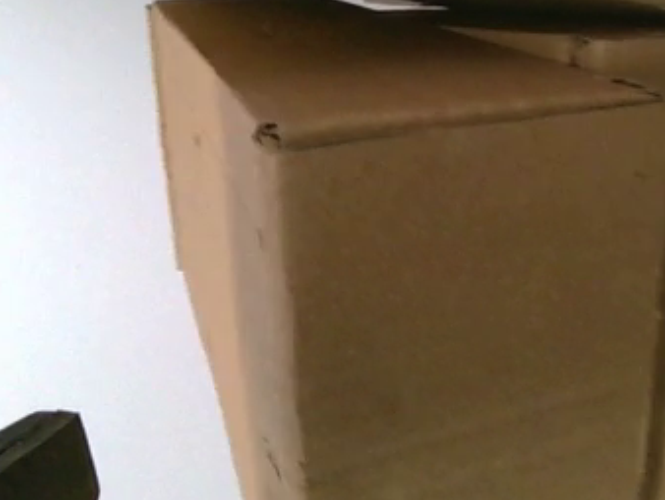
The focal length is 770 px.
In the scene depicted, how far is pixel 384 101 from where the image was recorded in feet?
0.291

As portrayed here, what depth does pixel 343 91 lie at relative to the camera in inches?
3.69

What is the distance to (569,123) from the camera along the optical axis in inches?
3.49

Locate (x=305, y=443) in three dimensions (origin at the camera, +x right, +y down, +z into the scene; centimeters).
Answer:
(-0.3, 2.3, 9.5)

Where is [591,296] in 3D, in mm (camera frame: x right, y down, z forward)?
(35, 6, 100)

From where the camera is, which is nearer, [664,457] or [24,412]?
[664,457]

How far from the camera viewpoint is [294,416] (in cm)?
9.3

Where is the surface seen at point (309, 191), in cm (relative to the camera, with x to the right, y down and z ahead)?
(-0.2, -0.6, 8.2)

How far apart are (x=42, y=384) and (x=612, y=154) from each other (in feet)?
1.414

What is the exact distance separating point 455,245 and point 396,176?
1.2 cm

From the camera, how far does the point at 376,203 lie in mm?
85

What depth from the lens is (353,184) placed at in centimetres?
8.3

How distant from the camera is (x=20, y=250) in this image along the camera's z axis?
0.438 meters

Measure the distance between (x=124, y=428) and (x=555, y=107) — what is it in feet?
1.457

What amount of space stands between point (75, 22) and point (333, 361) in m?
0.364

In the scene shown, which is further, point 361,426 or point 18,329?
point 18,329

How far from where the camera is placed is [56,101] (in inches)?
16.36

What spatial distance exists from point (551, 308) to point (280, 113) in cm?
4.4

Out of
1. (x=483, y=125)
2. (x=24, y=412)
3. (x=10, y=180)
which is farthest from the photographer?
(x=24, y=412)

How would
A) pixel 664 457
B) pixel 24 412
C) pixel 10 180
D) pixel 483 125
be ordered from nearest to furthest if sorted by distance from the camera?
pixel 483 125 → pixel 664 457 → pixel 10 180 → pixel 24 412

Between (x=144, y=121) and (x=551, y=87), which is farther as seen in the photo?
(x=144, y=121)

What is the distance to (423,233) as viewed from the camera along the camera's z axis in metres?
0.088
